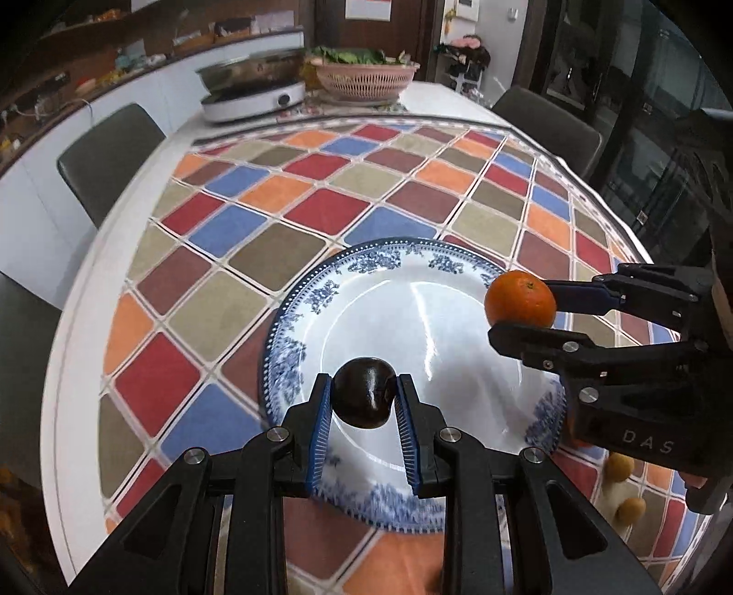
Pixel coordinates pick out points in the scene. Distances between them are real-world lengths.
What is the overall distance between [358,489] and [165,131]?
1.819 m

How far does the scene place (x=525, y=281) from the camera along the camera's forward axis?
125 millimetres

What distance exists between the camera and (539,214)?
301 millimetres

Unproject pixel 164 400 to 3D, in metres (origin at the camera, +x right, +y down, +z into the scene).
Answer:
(-0.145, 0.065, 0.160)

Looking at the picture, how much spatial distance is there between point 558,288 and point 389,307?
0.118 meters

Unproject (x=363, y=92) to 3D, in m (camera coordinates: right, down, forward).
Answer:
(0.000, -0.455, 0.458)

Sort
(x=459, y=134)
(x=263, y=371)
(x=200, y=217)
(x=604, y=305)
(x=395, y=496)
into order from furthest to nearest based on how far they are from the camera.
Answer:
(x=459, y=134), (x=200, y=217), (x=263, y=371), (x=395, y=496), (x=604, y=305)

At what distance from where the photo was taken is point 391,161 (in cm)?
34.1

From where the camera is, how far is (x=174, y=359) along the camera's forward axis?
0.584ft

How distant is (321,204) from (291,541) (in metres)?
0.293

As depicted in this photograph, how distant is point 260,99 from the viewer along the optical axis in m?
0.412

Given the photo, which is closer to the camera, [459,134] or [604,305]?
[604,305]

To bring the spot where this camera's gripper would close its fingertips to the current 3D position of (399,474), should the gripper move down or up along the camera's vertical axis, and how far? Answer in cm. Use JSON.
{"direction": "down", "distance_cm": 5.9}

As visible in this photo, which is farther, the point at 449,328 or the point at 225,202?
the point at 225,202

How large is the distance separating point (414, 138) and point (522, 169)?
190mm

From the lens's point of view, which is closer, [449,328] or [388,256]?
[449,328]

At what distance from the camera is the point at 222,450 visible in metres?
0.147

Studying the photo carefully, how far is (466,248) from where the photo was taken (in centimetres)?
23.0

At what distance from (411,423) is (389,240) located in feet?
0.570

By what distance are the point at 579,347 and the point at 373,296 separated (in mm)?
148

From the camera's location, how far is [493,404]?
167mm

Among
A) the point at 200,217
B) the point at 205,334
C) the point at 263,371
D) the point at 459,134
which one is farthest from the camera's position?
the point at 459,134

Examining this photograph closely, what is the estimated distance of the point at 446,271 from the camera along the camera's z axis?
0.730 feet

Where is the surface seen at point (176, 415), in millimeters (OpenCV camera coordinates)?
(-131, 73, 155)

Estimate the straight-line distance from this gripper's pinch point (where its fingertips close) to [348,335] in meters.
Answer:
0.065

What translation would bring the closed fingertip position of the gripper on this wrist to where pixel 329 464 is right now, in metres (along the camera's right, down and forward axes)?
(-0.018, 0.051, 0.009)

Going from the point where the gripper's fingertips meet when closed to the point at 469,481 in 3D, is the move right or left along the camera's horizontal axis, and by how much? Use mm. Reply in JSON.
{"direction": "right", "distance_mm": 26}
